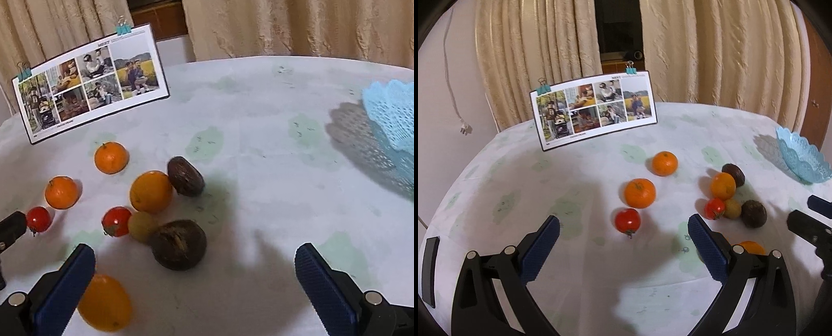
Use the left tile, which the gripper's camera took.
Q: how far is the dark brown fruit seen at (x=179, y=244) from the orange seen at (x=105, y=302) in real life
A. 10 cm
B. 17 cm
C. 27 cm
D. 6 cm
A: D. 6 cm
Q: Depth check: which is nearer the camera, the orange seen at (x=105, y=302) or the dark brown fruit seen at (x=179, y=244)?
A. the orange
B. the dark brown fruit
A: A. the orange
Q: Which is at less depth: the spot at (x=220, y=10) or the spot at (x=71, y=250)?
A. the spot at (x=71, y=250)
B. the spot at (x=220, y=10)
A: A. the spot at (x=71, y=250)
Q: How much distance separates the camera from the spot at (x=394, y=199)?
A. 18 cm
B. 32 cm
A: A. 18 cm
